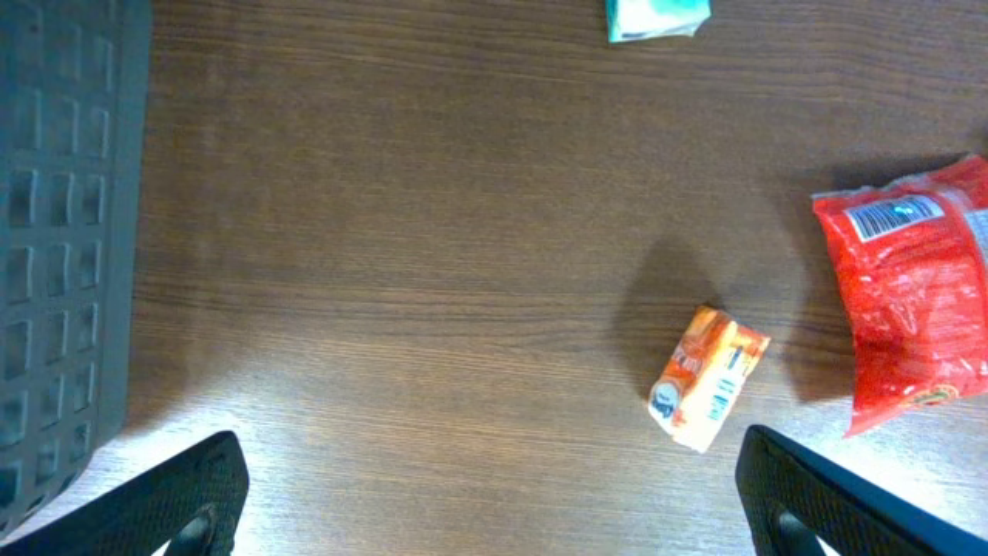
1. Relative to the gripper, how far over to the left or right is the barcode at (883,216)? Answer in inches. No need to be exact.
9 in right, approximately.
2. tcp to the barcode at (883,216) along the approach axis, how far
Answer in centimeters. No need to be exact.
Around 19 cm forward.
